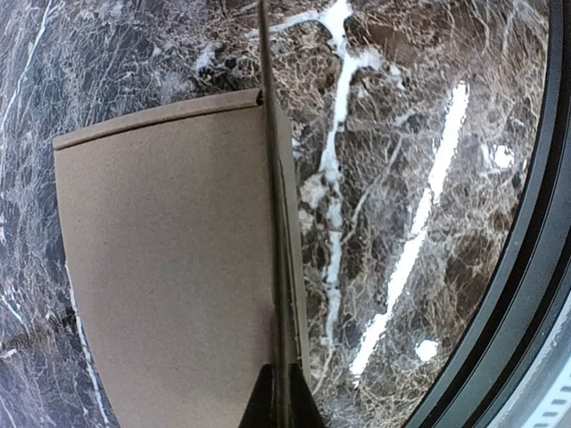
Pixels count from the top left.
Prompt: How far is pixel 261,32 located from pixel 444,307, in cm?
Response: 15.9 cm

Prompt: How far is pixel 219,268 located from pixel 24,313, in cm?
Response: 23.7 cm

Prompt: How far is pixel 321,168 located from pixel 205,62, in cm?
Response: 7.7 cm

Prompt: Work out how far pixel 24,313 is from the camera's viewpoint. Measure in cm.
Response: 19.2 cm

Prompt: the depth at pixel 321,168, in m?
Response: 0.132 m

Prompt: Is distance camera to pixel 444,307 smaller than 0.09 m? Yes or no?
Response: no

